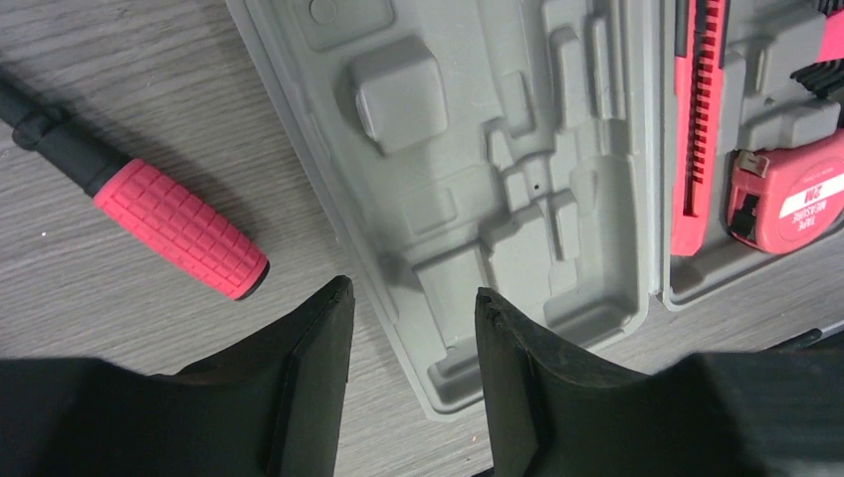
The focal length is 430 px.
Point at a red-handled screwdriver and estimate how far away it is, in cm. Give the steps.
Location: (153, 208)
Endpoints: (106, 213), (144, 163)
Size in the image = √((144 - 106)² + (213 - 163)²) = 63 px
True size ≈ 1.8 cm
Depth = focal length · true size / size in the image = 430 · 1.8 / 63 = 12.3 cm
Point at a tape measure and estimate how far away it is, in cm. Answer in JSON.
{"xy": [786, 194], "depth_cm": 19.9}
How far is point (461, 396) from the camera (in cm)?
21.0
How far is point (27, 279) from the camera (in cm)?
14.7
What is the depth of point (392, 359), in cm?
21.3
